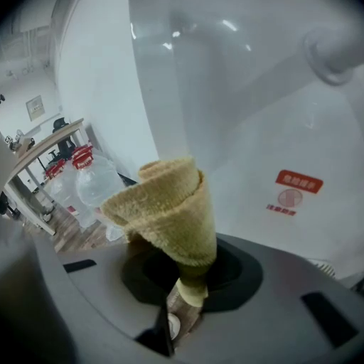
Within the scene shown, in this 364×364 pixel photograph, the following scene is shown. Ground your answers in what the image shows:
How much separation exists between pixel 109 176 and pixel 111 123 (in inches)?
14.19

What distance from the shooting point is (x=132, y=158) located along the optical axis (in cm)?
70.6

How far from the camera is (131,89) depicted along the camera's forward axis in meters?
0.357

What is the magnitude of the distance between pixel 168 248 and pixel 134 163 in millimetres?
761

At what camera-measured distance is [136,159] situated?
0.682m

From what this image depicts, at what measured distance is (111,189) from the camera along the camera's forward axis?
56.4 centimetres

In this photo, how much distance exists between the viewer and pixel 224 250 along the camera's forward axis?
0.070m

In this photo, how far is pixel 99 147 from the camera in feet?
3.311

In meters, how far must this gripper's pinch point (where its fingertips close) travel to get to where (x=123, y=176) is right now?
1.111

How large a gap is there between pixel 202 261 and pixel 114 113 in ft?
2.502

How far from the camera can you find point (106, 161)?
57.2 cm

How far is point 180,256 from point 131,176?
93.8cm

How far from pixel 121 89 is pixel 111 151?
1.921 ft

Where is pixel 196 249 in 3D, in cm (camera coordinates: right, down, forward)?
(0.9, 4.7, 6.9)

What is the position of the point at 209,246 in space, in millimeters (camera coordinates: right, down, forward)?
(20, 49, 72)

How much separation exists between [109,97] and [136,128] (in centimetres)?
27.5

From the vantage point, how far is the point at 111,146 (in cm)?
80.5

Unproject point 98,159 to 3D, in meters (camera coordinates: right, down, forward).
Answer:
(-0.461, -0.119, 0.521)

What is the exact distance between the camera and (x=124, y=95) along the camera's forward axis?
15.73 inches
